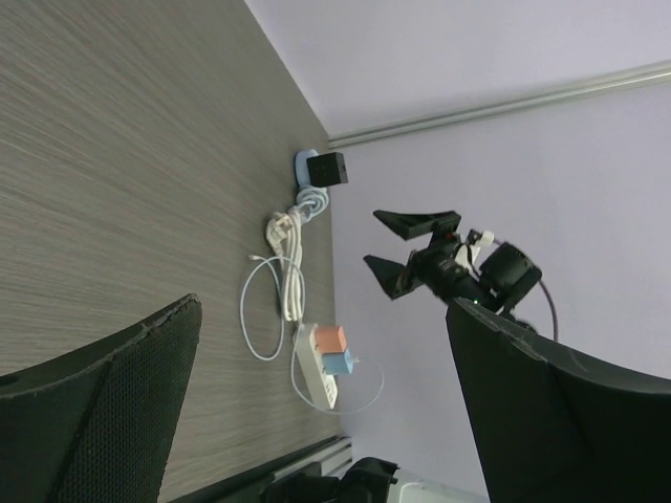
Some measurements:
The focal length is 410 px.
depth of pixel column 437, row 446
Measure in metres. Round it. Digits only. 0.84
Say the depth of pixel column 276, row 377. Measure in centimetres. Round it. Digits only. 60
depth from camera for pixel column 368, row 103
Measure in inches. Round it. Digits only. 38
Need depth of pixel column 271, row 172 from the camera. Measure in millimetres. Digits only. 682
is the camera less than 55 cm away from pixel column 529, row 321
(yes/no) No
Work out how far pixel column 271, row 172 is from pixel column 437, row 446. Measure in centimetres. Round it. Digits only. 64
